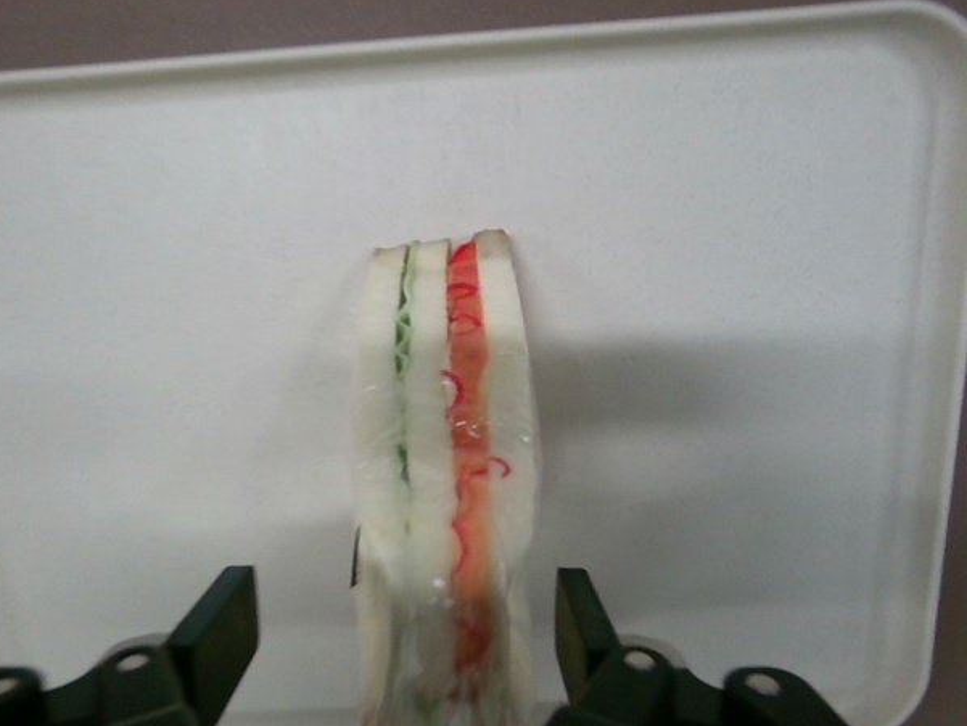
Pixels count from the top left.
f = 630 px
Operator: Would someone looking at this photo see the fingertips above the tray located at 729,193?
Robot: No.
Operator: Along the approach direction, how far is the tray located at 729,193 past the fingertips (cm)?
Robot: 6.3 centimeters.
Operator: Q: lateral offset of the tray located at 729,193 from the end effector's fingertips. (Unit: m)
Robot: 0.104 meters right.
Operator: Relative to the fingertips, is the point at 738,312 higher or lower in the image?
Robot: Higher.
